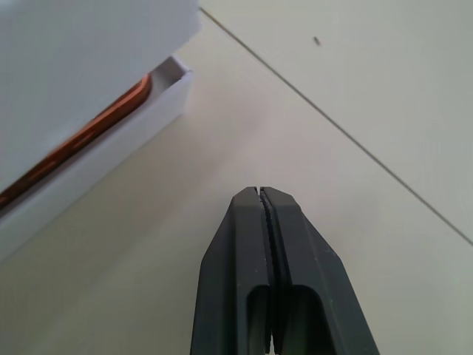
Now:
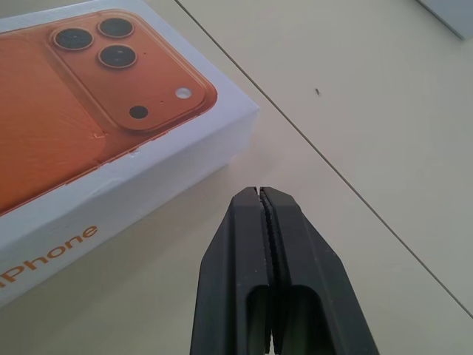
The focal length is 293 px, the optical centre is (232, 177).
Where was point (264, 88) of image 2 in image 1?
[249, 43]
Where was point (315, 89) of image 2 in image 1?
[314, 38]
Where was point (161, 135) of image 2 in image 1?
moved
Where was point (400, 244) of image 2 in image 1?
[442, 222]
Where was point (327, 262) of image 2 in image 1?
on the gripper
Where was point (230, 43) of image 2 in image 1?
out of view
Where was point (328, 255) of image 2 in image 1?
on the gripper
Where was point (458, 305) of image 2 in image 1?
out of view
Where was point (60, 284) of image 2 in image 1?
out of view
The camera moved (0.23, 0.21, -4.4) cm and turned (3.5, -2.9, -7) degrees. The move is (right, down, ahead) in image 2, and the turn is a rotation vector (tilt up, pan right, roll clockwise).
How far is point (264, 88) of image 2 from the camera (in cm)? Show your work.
Same point in image 1: (249, 43)
Lens distortion: small
Corrected for the turn = (249, 43) rotated by (-3.5, 2.9, 7) degrees = (278, 67)
Parallax in y = 67 - 88 = -21 px
Pixels from centre = 67 - 177 = -110 px
Depth = (focal length * move down - pixels from centre * move ahead) / parallax = (293 * 0.21 - (-110) * (-4.4)) / (-21) = (61.53 - 484) / (-21) = -422.47 / (-21) = 20.1 cm
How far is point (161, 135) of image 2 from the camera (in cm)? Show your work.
Same point in image 1: it moved, so can't triangulate
Depth ≈ 11.4 cm
